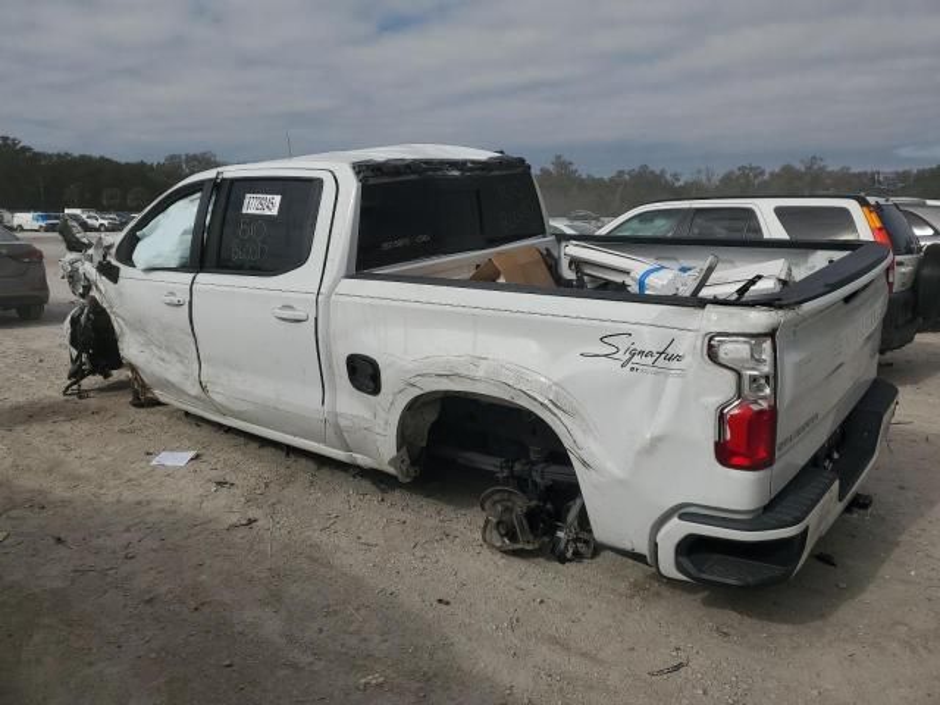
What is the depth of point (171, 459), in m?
5.039
